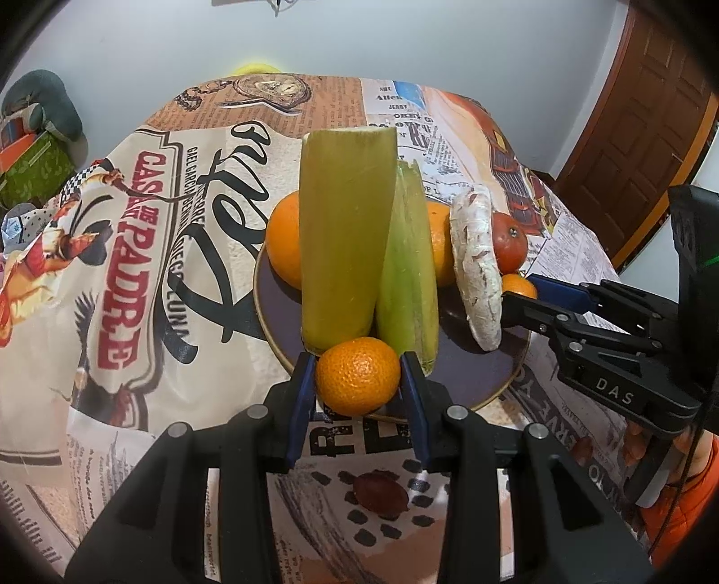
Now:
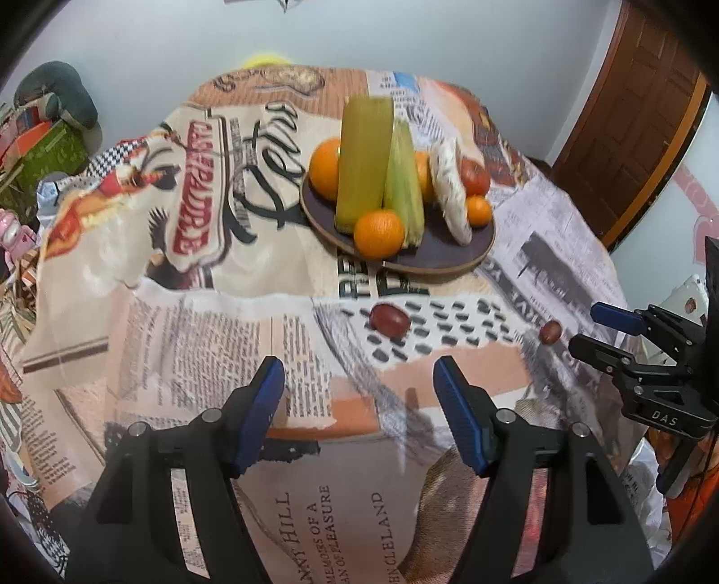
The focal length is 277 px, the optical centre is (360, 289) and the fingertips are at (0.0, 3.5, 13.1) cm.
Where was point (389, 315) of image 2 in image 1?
[379, 488]
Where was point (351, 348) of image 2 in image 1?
[326, 529]
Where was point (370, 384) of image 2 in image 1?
[350, 570]
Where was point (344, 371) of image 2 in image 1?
[318, 555]
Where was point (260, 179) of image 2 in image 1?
[206, 248]
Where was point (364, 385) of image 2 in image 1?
[344, 571]
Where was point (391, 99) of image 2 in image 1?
[390, 123]
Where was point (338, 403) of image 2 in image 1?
out of view
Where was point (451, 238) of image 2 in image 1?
[475, 347]
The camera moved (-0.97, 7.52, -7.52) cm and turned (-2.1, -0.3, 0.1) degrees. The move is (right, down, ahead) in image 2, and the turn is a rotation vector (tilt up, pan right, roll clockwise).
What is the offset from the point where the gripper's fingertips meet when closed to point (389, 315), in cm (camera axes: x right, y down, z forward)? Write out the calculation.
Same point in image 1: (379, 488)
Lens distortion: too large to triangulate
Depth by eye: about 18.1 cm
Right of the camera = (x - centre x) * depth / focal length = (389 - 360) * 18.1 / 277 = 1.9 cm
Down from the camera = (y - centre y) * depth / focal length = (315 - 289) * 18.1 / 277 = 1.7 cm
Offset = (right, down, depth) - fingertips = (1.9, 1.7, 18.1) - (0.0, 3.5, 13.1) = (1.9, -1.8, 5.0) cm
Is that point where the fingertips would close? no
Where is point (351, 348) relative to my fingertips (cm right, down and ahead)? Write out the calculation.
Same point in image 1: (326, 529)
Lens distortion: too large to triangulate
Depth by eye: about 17.6 cm
Right of the camera = (x - centre x) * depth / focal length = (351 - 360) * 17.6 / 277 = -0.6 cm
Down from the camera = (y - centre y) * depth / focal length = (348 - 289) * 17.6 / 277 = 3.7 cm
Offset = (right, down, depth) - fingertips = (-0.6, 3.7, 17.6) - (0.0, 3.5, 13.1) = (-0.6, 0.2, 4.5) cm
Is that point where the fingertips would close? no
